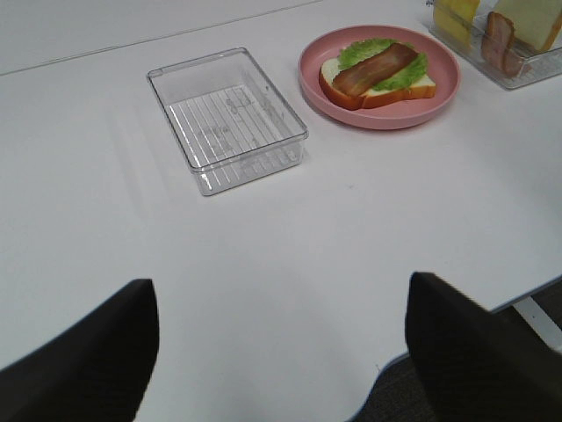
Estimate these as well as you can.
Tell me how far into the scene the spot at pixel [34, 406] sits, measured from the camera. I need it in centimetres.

6.3 centimetres

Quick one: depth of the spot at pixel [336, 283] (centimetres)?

40.0 centimetres

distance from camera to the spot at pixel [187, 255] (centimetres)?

42.1 centimetres

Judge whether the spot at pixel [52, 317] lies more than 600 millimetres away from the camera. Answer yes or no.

no

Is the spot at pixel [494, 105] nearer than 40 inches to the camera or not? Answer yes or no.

yes

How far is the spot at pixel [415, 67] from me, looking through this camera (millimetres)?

569 millimetres

